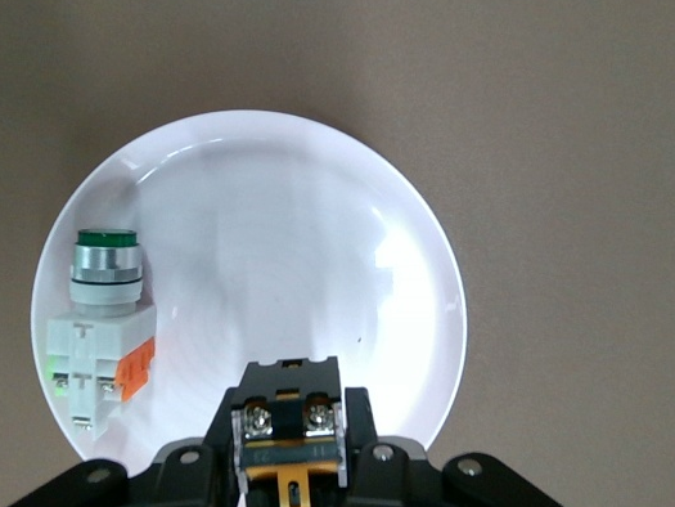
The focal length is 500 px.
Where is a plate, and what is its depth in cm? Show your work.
Location: (288, 242)
Endpoints: (33, 306), (455, 266)
Size in pixels = √((455 - 33)² + (306 - 266)²) = 424 px
Real size ≈ 17.8 cm
Depth = focal length × real size / size in pixels = 500 × 17.8 / 424 = 21.0 cm
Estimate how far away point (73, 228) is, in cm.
20.7
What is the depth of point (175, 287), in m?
0.224
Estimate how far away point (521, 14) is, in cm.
21.5
